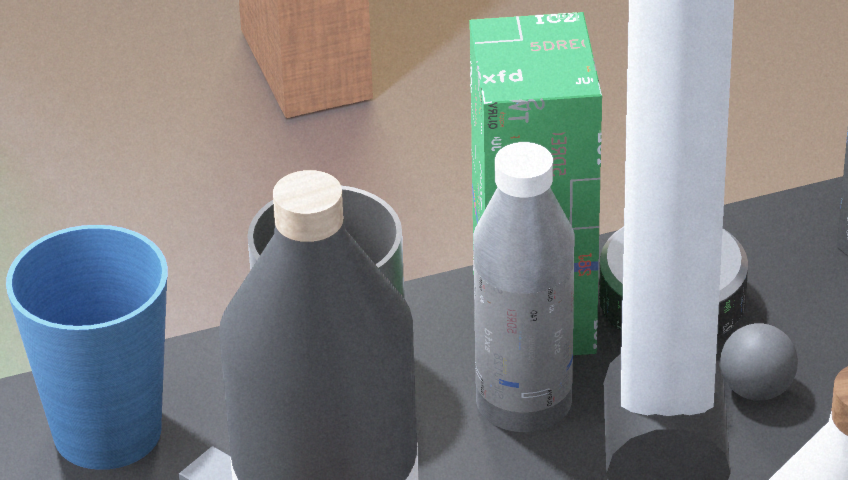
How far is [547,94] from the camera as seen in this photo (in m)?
1.477

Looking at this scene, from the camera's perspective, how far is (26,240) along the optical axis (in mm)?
3083

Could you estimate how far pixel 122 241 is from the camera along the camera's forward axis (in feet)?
4.965

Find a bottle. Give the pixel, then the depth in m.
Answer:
[318,352], 1.231 m

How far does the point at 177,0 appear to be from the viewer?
3.430m

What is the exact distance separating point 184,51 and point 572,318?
6.178 ft

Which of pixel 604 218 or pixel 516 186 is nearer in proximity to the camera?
pixel 516 186

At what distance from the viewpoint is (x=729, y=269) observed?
62.80 inches

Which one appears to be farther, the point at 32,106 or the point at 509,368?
the point at 32,106

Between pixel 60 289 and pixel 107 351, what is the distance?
7.7cm

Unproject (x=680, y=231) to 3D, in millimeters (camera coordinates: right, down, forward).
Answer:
(119, -4, 1296)

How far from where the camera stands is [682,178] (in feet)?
4.187

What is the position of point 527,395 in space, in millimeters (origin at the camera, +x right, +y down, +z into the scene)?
(57, 85, 1529)

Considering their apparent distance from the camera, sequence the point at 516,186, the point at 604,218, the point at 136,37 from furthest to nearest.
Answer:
1. the point at 136,37
2. the point at 604,218
3. the point at 516,186

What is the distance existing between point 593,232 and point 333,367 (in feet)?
1.104

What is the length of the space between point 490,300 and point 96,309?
22.1 centimetres

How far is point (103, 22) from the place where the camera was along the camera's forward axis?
11.149ft

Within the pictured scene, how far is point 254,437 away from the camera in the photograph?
1.267m
